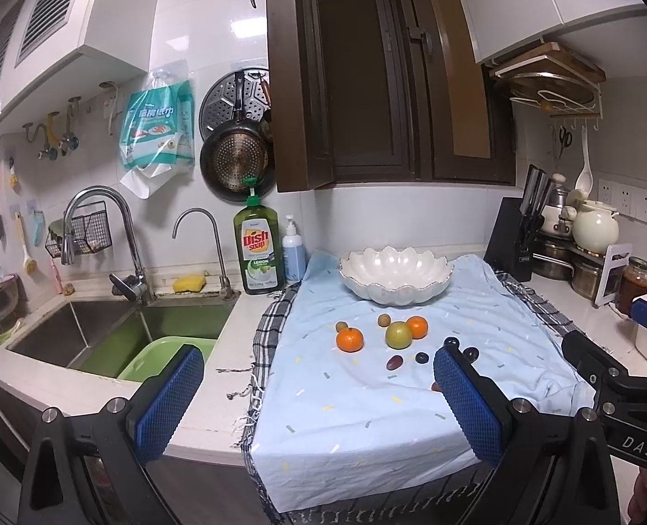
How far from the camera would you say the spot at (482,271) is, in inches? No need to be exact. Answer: 28in from the camera.
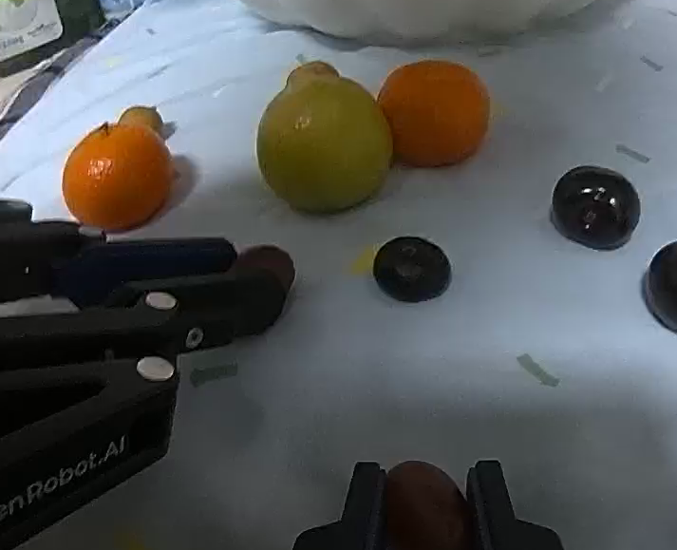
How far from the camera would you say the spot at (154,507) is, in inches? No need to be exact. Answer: 5in from the camera.
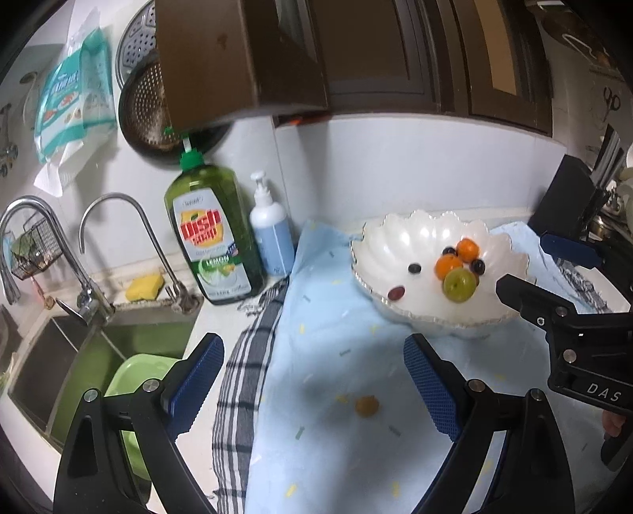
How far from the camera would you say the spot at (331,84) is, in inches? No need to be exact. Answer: 16in from the camera.
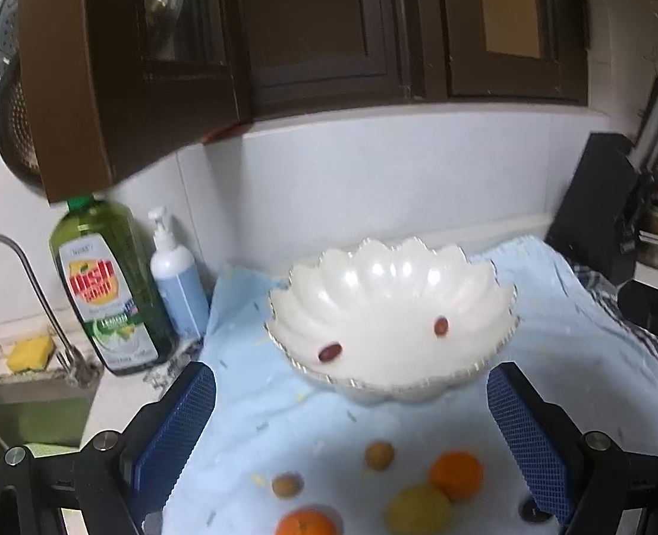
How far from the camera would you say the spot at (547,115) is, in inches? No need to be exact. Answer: 20in from the camera.
